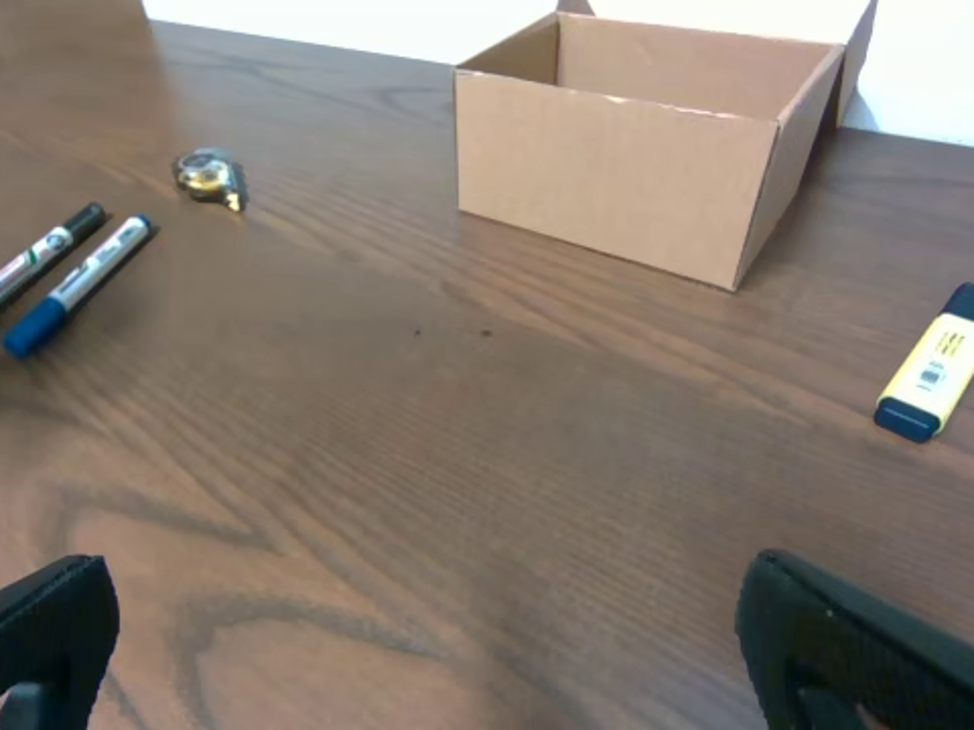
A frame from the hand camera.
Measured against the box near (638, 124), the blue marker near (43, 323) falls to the left in the image.
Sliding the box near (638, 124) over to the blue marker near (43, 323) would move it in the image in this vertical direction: down.
